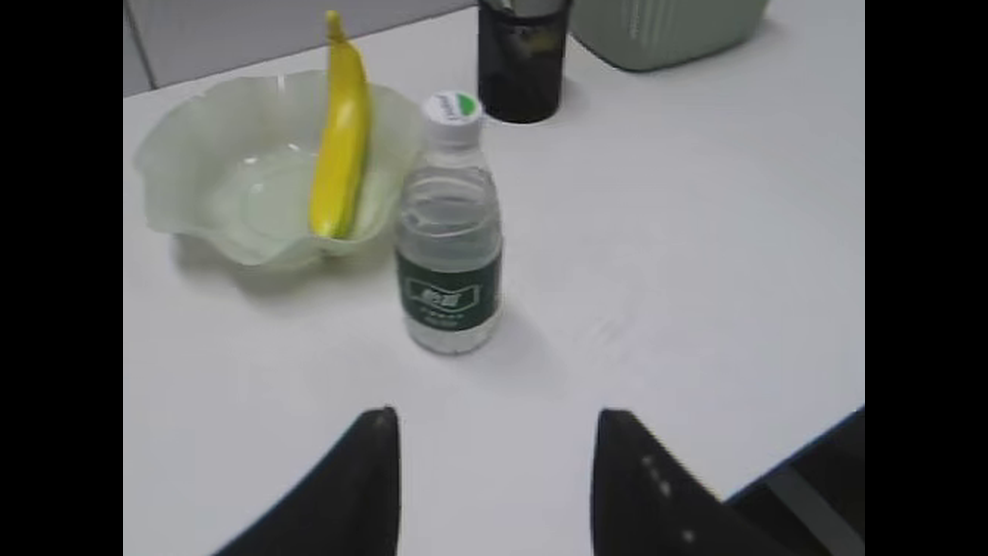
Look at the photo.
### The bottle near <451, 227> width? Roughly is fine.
2 in

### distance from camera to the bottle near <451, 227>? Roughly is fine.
15 in

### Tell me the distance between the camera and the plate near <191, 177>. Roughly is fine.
21 in

